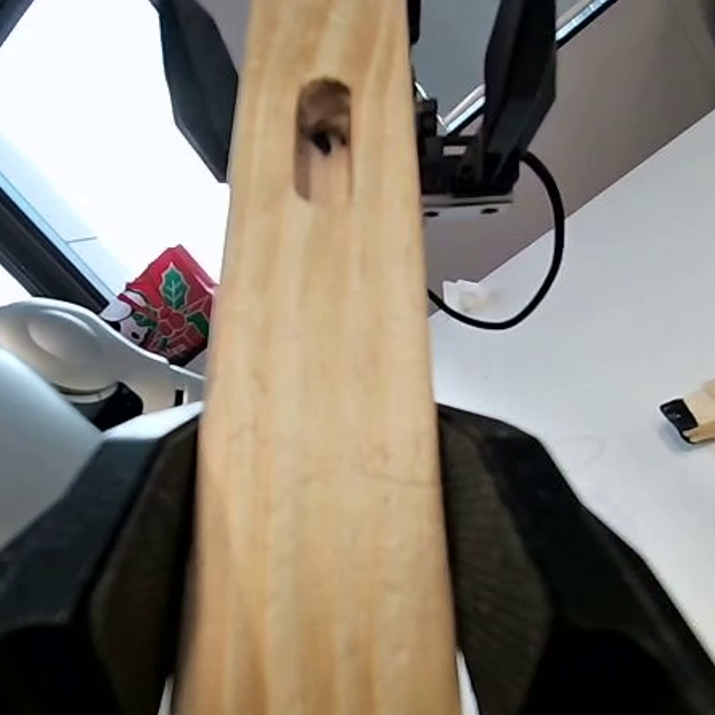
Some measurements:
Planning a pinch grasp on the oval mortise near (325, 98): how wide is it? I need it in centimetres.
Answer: 1.1 cm
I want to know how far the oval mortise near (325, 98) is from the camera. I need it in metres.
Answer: 0.102 m
